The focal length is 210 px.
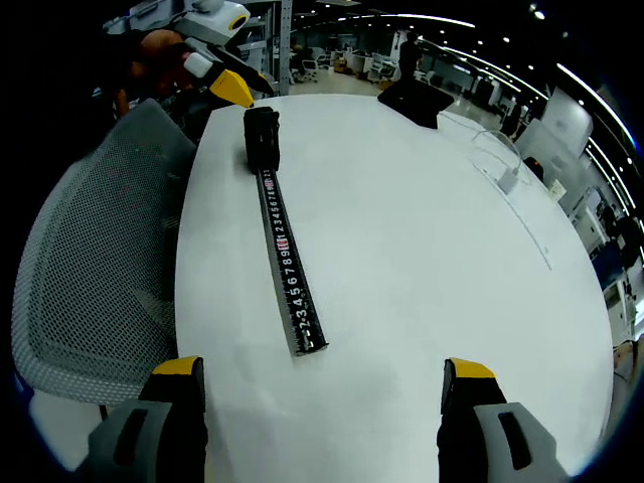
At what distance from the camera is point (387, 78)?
9.045ft

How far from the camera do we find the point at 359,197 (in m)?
0.247

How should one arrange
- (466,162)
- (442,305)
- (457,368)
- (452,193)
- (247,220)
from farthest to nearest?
(466,162), (452,193), (247,220), (442,305), (457,368)

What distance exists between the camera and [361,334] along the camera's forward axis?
0.167m

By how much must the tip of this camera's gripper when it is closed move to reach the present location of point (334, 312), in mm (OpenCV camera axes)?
(5, -14, 50)

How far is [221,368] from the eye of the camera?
0.142m

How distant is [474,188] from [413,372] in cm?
31.9

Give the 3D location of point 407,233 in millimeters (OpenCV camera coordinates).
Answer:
(93, -24, 225)

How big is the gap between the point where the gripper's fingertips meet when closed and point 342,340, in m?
0.041

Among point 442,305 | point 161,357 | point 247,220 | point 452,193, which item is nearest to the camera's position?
point 161,357

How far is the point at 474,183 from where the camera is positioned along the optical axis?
0.300 metres

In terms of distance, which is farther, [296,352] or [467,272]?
[467,272]

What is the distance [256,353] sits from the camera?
15.3 cm

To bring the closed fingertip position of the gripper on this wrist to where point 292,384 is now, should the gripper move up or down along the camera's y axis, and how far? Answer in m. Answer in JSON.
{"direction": "down", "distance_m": 0.038}

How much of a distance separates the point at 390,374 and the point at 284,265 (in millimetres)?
133

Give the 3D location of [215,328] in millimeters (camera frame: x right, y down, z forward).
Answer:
(-93, 63, 159)

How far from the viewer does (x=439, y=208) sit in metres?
0.252

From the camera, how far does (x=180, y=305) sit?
165 millimetres

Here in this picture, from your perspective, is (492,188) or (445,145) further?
(445,145)

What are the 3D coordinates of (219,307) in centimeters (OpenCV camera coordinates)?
(-9.2, 4.6, 16.9)

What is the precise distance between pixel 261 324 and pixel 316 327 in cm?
4.7

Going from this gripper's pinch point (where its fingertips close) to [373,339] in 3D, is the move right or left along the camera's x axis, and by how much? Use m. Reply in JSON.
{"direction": "right", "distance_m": 0.038}

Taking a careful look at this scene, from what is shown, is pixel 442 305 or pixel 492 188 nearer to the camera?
pixel 442 305

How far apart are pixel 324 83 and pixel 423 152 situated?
143.69 inches

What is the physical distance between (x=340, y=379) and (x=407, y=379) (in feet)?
0.187

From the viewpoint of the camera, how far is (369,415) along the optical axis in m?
0.132

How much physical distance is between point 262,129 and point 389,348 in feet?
0.960
